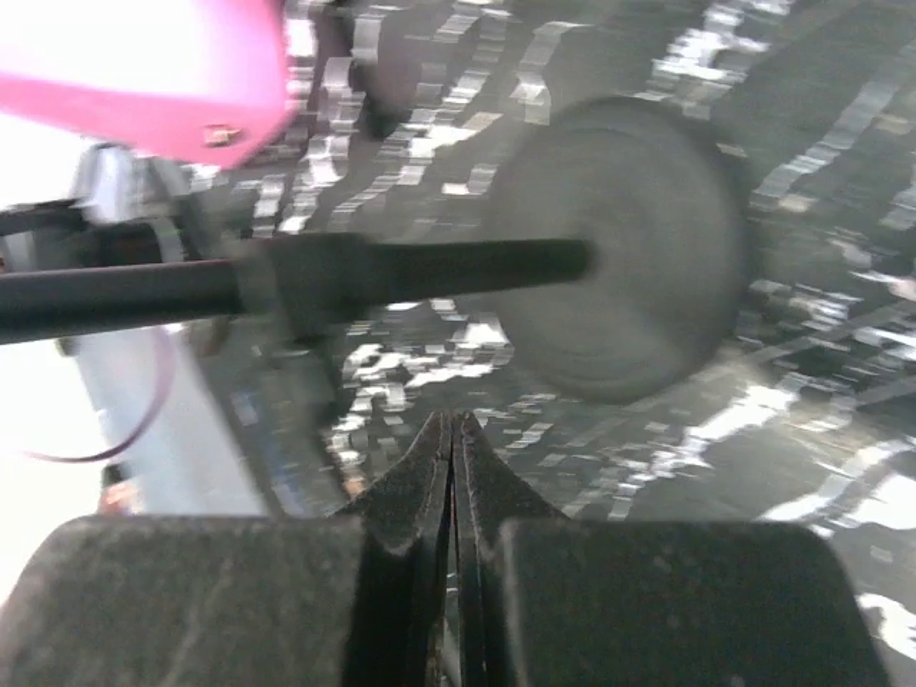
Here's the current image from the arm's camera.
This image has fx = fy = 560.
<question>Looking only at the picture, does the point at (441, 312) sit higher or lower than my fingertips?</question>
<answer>higher</answer>
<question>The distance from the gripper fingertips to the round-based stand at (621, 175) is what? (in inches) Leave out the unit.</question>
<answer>4.8</answer>
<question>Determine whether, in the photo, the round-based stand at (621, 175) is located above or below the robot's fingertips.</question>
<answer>above</answer>
